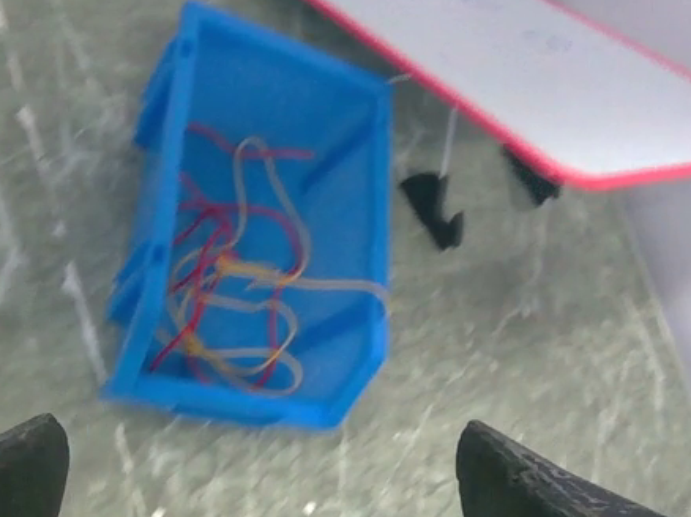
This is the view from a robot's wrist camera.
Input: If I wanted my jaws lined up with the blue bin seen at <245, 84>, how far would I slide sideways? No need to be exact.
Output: left by 26 millimeters
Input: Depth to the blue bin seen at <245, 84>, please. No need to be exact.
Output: about 468 millimeters
